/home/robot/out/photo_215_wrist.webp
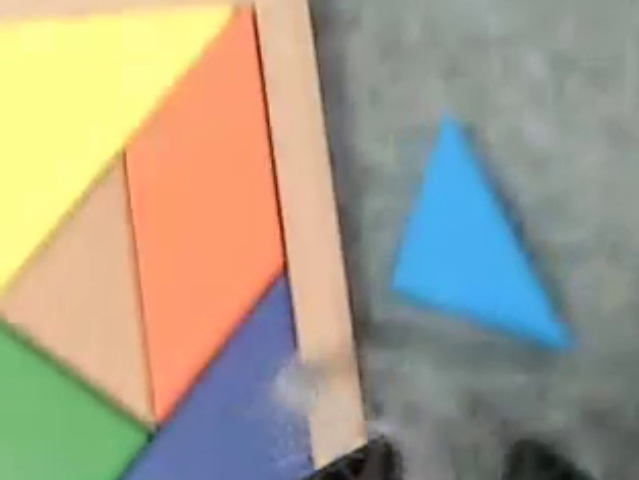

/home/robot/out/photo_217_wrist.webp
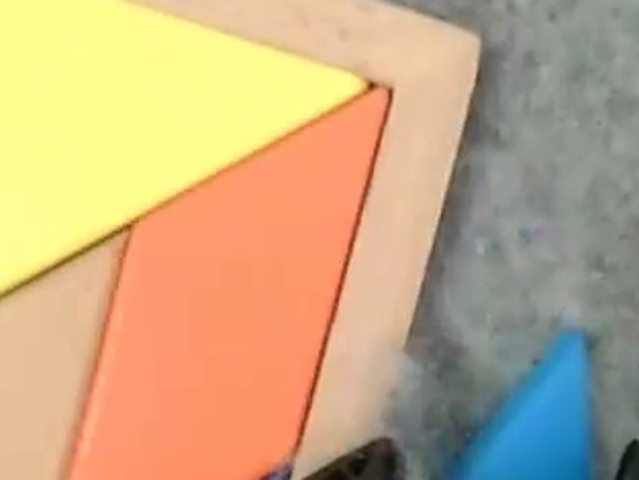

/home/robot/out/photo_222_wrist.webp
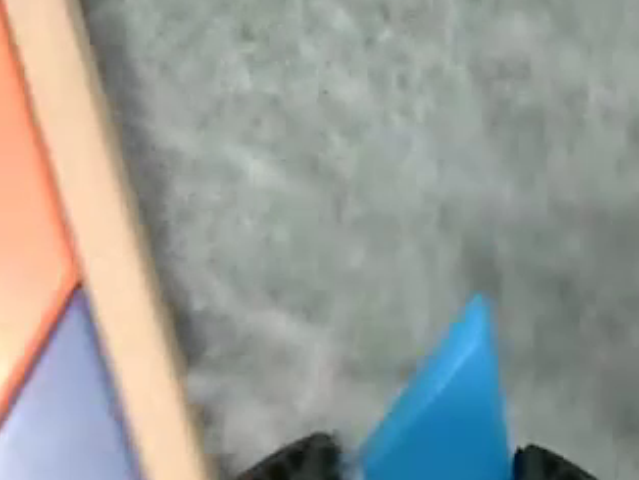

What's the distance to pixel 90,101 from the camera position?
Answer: roughly 6.6 inches
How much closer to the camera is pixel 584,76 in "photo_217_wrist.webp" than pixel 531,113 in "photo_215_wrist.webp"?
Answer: 2.1 inches
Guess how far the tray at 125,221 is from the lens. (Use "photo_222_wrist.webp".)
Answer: roughly 6.7 inches
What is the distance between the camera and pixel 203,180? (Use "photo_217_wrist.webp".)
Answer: roughly 4.6 inches
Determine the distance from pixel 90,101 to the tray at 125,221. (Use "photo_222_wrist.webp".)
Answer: roughly 0.8 inches
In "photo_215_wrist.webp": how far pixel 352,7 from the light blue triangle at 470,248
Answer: roughly 2.2 inches
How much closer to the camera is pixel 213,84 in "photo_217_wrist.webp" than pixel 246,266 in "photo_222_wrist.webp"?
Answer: 2.3 inches
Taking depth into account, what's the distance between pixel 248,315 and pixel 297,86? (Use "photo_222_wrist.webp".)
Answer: roughly 1.7 inches
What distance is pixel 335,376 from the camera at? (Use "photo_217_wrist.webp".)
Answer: roughly 4.7 inches
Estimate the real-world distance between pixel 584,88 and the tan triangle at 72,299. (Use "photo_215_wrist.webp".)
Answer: roughly 4.2 inches
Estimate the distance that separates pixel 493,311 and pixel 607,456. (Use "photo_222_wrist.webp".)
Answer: roughly 1.4 inches
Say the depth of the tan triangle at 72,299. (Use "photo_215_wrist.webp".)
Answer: roughly 6.7 inches
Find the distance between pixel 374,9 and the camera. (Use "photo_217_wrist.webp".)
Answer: roughly 4.7 inches
